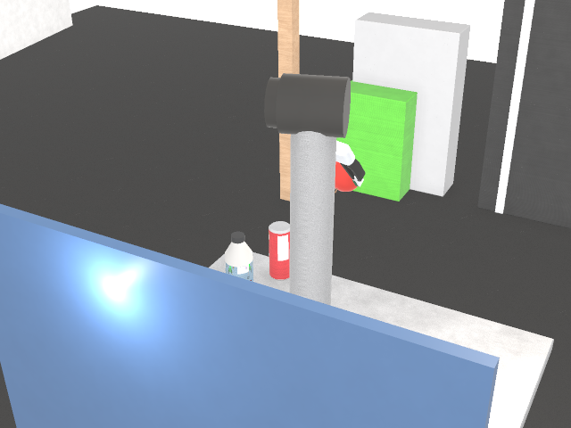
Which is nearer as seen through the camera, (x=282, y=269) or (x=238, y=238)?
(x=238, y=238)

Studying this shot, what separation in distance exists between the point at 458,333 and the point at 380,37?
2.38m

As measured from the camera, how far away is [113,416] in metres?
1.20

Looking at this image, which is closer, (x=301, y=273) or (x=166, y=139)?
(x=301, y=273)

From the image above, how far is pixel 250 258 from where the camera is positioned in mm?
1670

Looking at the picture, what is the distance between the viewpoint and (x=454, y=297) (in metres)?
3.16

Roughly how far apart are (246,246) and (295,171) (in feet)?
1.92

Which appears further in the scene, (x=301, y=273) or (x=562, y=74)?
(x=562, y=74)

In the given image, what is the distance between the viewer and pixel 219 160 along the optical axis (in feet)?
14.21

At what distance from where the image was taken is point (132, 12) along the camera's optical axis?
7.17 meters

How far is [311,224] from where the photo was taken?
1.13m

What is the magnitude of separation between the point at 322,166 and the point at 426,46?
269.3cm

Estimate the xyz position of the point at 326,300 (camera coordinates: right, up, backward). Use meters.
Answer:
(0.064, -0.137, -1.200)

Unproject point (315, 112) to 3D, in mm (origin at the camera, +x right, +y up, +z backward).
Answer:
(41, 139, -1046)

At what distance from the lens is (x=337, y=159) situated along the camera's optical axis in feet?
4.66

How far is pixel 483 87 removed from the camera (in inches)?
209.69

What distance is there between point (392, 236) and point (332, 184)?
251.1 cm
